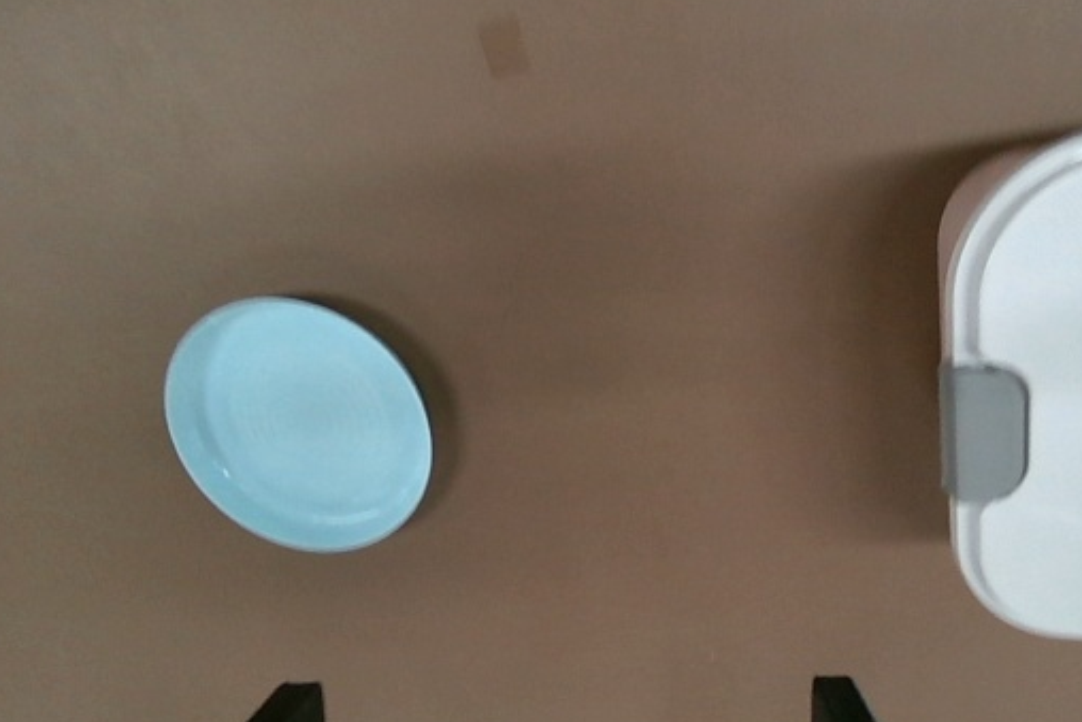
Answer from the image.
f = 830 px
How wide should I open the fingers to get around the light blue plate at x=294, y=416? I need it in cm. Approx. 18.8cm
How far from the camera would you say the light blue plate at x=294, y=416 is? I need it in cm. Approx. 56.7cm
